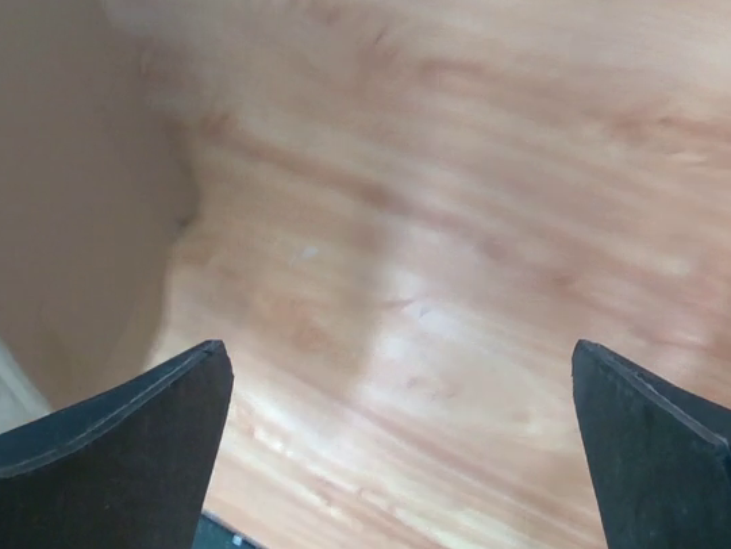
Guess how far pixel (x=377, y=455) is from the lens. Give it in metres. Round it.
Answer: It's roughly 0.40 metres from the lens.
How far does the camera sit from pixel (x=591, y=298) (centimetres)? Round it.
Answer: Looks like 35 centimetres.
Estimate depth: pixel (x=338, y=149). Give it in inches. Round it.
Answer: Roughly 16 inches.
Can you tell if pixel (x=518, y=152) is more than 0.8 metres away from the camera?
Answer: no
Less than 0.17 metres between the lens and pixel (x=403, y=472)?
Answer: no
